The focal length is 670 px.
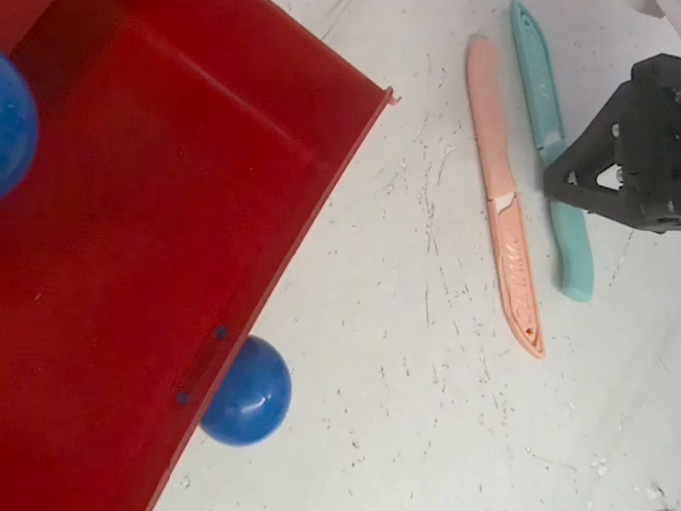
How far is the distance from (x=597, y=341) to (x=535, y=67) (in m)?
0.156

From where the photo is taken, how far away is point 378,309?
34.4cm

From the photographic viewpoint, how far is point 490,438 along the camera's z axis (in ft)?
1.164

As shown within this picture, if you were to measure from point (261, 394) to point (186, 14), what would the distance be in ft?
0.389

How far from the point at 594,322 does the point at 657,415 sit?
0.205 feet

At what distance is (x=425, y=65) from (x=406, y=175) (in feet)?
0.210

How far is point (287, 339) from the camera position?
0.325 meters

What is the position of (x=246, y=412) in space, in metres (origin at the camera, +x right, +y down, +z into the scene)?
(-0.027, 0.042, 0.195)

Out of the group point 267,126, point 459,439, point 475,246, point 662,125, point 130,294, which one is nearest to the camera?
point 130,294

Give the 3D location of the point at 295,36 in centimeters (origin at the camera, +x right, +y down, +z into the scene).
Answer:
(-1.4, -6.2, 20.1)

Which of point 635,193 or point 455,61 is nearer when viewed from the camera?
point 635,193

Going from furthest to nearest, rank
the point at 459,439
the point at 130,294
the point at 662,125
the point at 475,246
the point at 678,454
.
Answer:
the point at 678,454, the point at 475,246, the point at 459,439, the point at 662,125, the point at 130,294

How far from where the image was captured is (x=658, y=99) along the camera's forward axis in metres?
0.288

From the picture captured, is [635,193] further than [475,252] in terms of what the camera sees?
No

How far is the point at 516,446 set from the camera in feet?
1.181

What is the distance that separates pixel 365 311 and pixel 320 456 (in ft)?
0.226

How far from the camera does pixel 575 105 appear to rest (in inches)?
16.26

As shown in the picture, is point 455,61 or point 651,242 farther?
point 651,242

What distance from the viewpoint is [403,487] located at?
0.334 meters

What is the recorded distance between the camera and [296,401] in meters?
0.321

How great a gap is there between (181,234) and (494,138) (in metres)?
0.211

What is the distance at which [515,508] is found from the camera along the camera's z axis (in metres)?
0.353

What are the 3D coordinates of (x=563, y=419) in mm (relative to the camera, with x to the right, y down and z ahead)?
(121, 82, 373)
